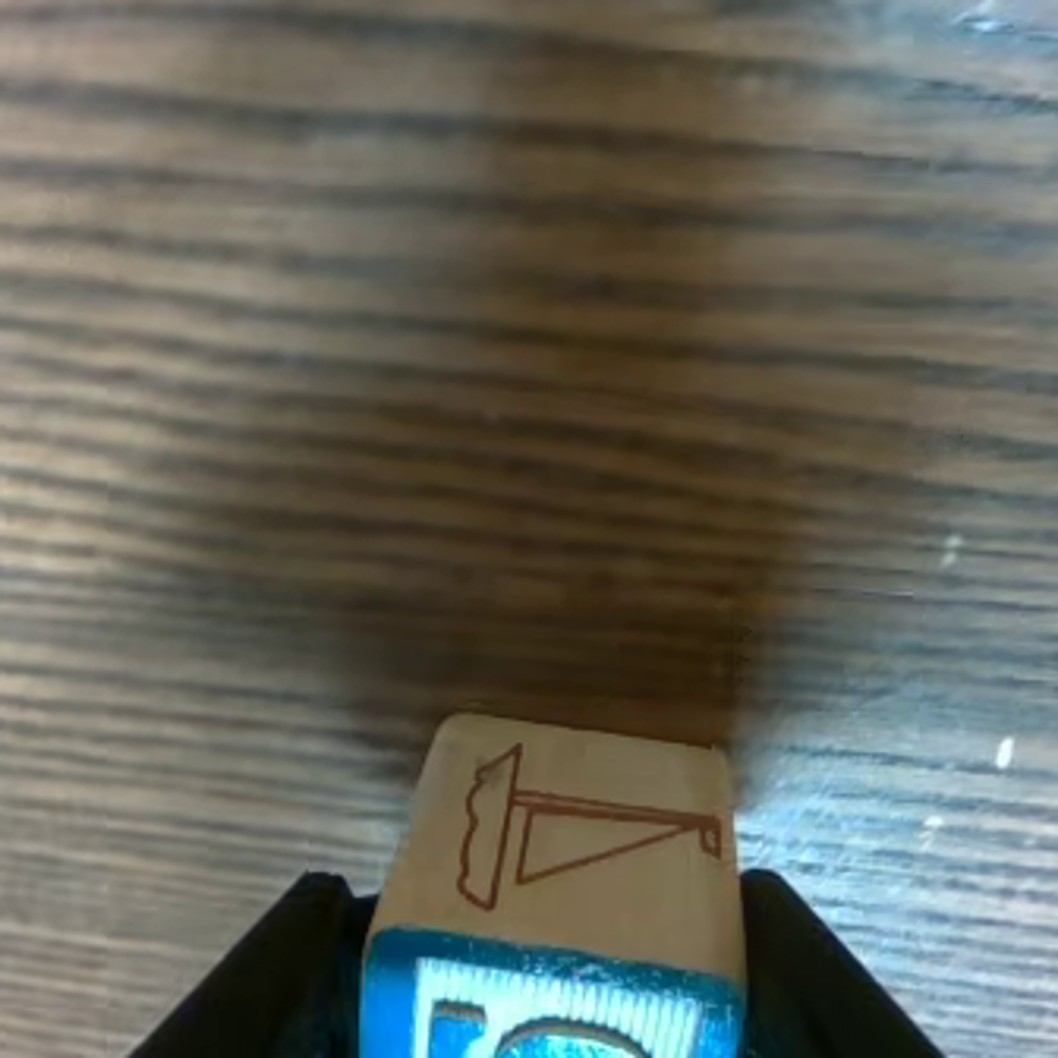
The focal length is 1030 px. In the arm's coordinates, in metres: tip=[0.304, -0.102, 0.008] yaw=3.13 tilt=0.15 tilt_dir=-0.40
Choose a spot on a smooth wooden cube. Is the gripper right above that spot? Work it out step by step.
Smooth wooden cube: pixel (555, 965)
Going straight down, the gripper lands at: (503, 930)
Offset right in the picture ≈ 0.006 m
Offset up in the picture ≈ 0.009 m (as if seen from straight overhead; perspective puts the point's pixel below the landing spot)
Picture right, in the arm's axes = (cos(yaw), sin(yaw)) = (cos(3.13), sin(3.13)) = (-1.000, 0.012)
Picture up, in the arm's axes = (-sin(yaw), cos(yaw)) = (-0.012, -1.000)
Move = offset right · picture right + offset up · picture up = 0.006 · (-1.000, 0.012) + 0.009 · (-0.012, -1.000) = (-0.006, -0.009) m
Goal = tip + move = (0.304, -0.102) + (-0.006, -0.009) = (0.298, -0.111) m
Length of the move = √((-0.006)² + (-0.009)²) = 0.011 m
Lined up (within 0.02 m)? 0.011 < 0.02, so yes
